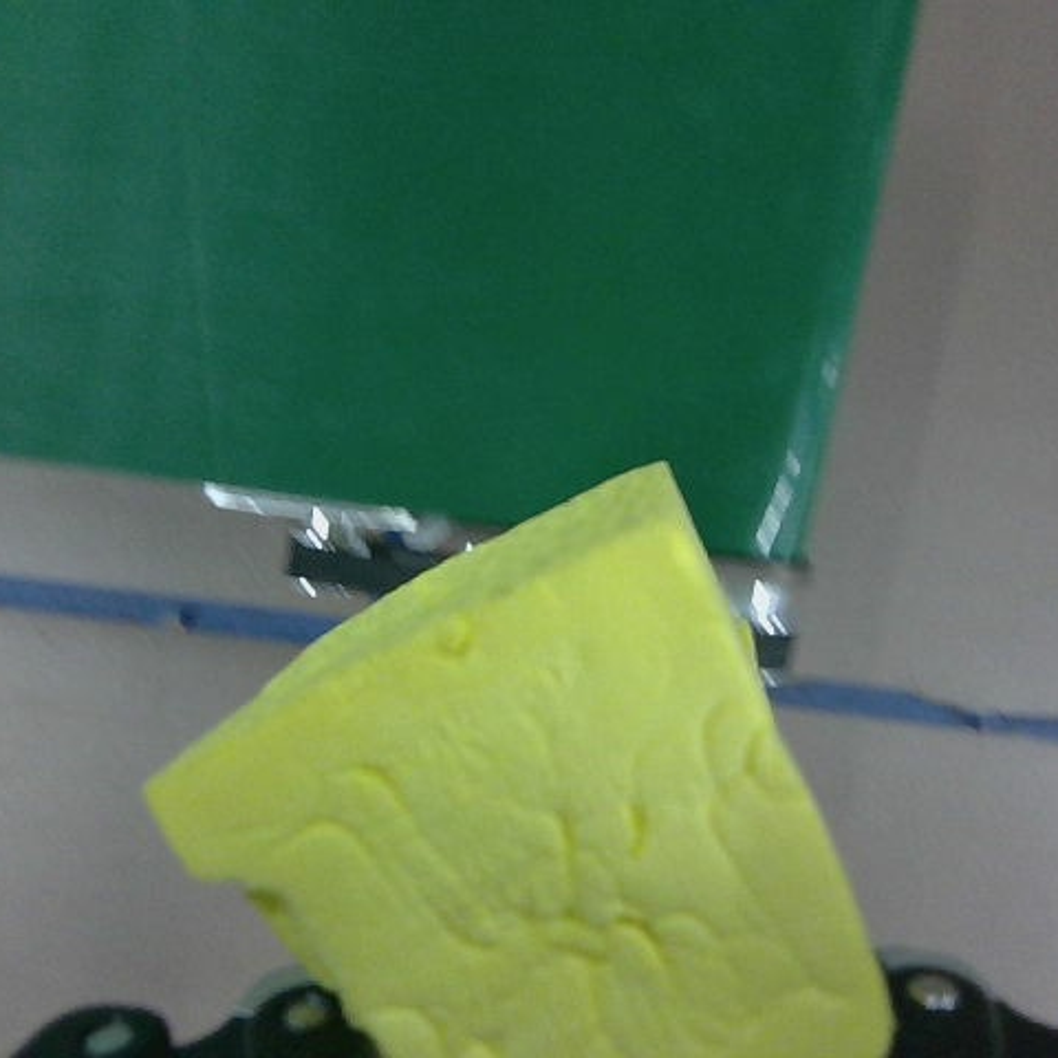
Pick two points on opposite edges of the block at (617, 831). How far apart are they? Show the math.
Actual span ≈ 5.5 cm
Edges: (317, 979), (786, 748)
Span in the image = √((786 − 317)² + (979 − 748)²) = 523 px
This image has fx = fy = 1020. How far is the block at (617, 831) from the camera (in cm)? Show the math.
Distance = focal length × actual span / span in the image = 1020 × 5.5 / 523 = 10.7 cm
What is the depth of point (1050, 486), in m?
0.297
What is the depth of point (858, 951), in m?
0.106
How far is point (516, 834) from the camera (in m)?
0.106
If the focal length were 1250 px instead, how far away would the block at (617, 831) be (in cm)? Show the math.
Distance = focal length × actual span / span in the image = 1250 × 5.5 / 523 = 13.1 cm
